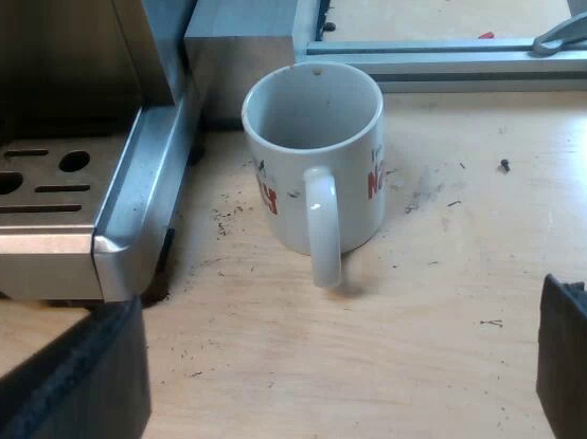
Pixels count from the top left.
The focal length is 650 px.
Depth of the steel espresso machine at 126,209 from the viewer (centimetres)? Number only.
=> 38.6
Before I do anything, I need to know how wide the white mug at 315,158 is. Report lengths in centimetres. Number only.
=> 7.8
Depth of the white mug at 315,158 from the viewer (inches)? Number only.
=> 13.9
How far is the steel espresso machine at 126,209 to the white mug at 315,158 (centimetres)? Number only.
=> 12.1
